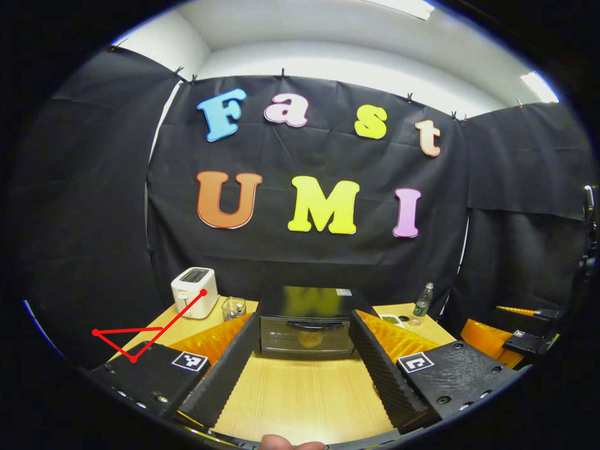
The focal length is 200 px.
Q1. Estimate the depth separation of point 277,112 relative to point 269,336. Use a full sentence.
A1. The distance from the camera to point 277,112 exceeds that to point 269,336 by 0.429m.

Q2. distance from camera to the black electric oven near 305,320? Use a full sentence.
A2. The black electric oven near 305,320 appears at a camera distance of 0.425m.

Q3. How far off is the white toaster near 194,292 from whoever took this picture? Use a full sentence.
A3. The white toaster near 194,292 is at a depth of 0.564m.

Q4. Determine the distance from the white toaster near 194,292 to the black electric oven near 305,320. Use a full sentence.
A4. The direct distance between the white toaster near 194,292 and the black electric oven near 305,320 works out to 0.391m.

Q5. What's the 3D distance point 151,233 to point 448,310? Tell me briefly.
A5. Straight-line distance, point 151,233 to point 448,310: 1.743m.

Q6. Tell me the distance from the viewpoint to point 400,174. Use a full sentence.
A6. From where the picture was taken, point 400,174 is about 0.933m away.

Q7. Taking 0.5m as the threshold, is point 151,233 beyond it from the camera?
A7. yes

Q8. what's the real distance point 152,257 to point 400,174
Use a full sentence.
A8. In the real scene, point 152,257 and point 400,174 are separated by 1.374m, point to point.

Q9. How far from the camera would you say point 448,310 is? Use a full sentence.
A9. In this image, the depth of point 448,310 is roughly 0.874m.

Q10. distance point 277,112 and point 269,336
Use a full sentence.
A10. The straight-line distance between point 277,112 and point 269,336 is 1.069m.

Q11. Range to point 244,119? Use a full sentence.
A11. The depth of point 244,119 is 0.860m.

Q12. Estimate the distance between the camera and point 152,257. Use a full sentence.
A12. The camera sees point 152,257 at a depth of 0.790m.

